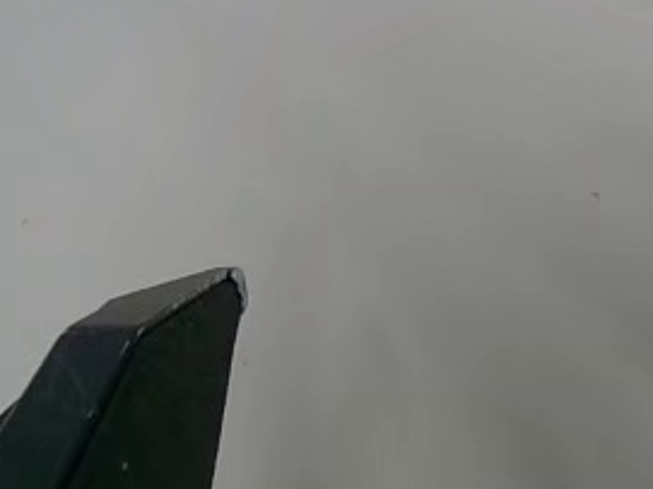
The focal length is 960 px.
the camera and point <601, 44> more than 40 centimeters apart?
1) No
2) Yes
1
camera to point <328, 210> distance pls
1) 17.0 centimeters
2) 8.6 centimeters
1
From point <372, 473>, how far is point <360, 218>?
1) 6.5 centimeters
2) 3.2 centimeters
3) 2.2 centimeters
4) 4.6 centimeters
4
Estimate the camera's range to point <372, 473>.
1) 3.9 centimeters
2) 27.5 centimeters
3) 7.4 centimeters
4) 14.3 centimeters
4
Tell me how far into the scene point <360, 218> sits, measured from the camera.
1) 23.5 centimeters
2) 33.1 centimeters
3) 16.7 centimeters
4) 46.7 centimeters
3
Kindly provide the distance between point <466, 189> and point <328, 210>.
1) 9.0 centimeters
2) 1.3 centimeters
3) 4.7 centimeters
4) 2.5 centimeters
4
